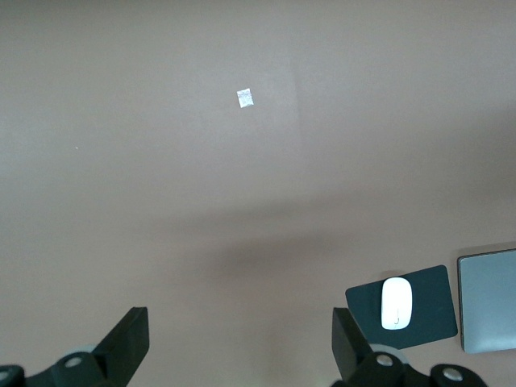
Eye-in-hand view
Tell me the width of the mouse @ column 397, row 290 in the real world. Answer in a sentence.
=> To fit around the mouse @ column 397, row 290, the fingers should spread 5.8 cm.
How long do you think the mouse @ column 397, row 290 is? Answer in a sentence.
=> The object referred to as the mouse @ column 397, row 290 is roughly 10.8 cm long.
